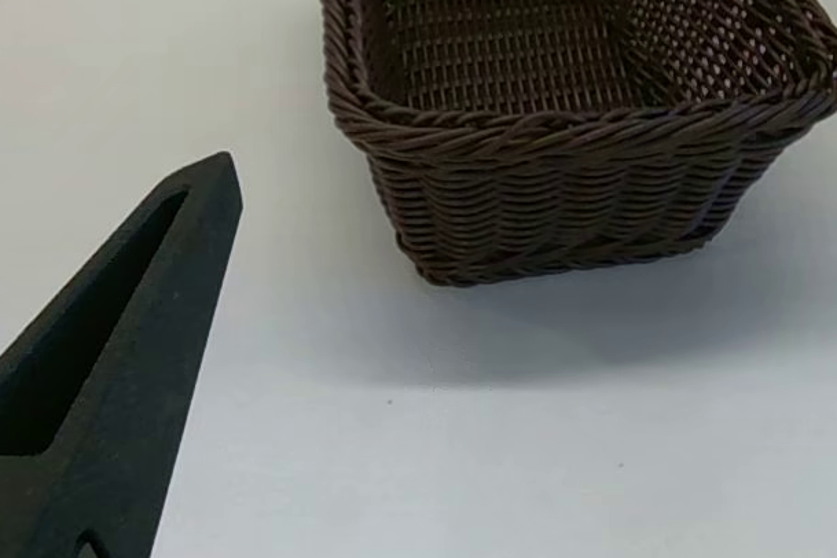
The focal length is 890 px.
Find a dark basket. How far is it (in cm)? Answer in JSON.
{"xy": [586, 52], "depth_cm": 48.8}
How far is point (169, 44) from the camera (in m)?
0.52
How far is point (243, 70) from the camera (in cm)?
49.5
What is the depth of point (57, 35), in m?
0.53
